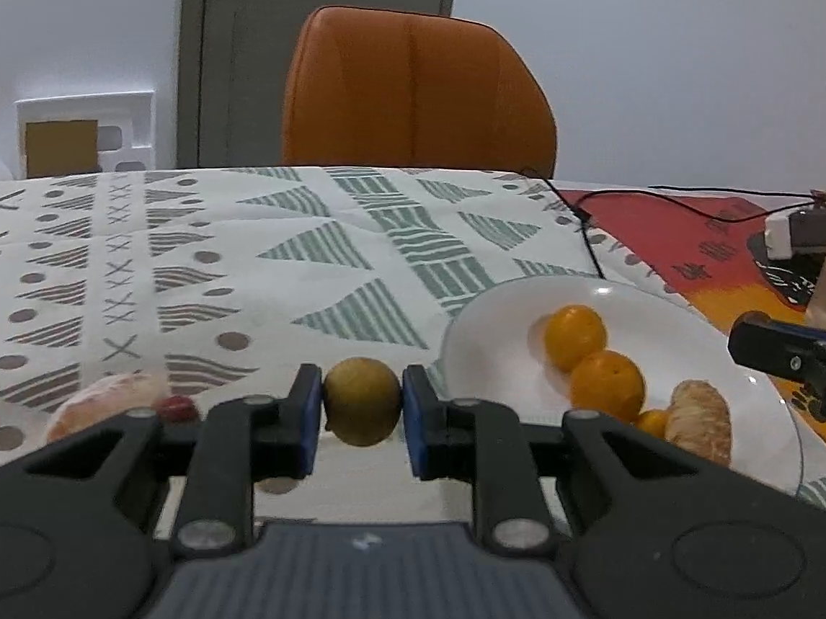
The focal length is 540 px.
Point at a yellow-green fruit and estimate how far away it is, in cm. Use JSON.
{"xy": [361, 401], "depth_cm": 12.7}
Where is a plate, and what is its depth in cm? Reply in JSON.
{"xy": [760, 404], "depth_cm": 23.9}
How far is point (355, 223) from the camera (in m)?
0.434
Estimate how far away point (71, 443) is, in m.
0.079
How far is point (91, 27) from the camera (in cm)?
137.5
